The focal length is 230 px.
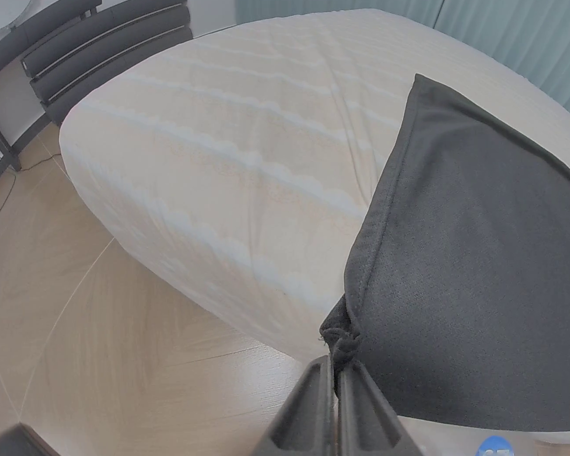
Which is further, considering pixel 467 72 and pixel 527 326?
pixel 467 72

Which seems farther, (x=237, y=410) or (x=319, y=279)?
(x=237, y=410)

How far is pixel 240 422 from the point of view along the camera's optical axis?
411 mm

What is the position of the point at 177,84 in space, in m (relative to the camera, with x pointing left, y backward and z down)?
(0.158, -0.287, -0.199)

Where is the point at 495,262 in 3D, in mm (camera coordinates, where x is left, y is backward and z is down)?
(-169, -132, 26)

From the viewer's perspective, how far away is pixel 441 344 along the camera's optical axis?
11.0 cm

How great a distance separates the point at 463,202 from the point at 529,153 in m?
0.21

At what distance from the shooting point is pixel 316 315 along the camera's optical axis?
15.2cm

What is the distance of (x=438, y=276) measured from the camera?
132 mm

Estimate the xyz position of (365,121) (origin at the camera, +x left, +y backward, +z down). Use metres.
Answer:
(-0.086, -0.232, -0.122)

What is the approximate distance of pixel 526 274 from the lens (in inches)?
4.85

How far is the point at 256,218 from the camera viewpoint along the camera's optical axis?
0.17m

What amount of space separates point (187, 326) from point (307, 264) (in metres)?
0.51

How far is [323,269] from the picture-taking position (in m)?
0.15

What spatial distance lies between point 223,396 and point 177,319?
217 mm

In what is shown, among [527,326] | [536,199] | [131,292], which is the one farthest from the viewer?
[131,292]

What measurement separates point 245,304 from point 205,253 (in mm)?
65

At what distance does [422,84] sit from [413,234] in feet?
0.91

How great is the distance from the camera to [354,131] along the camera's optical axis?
0.22m

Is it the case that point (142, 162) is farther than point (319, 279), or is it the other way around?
point (142, 162)

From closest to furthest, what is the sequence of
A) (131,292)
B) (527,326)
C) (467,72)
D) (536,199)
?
(527,326) < (536,199) < (467,72) < (131,292)

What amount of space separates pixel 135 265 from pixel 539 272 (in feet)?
2.76

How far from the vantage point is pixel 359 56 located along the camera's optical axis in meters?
0.35
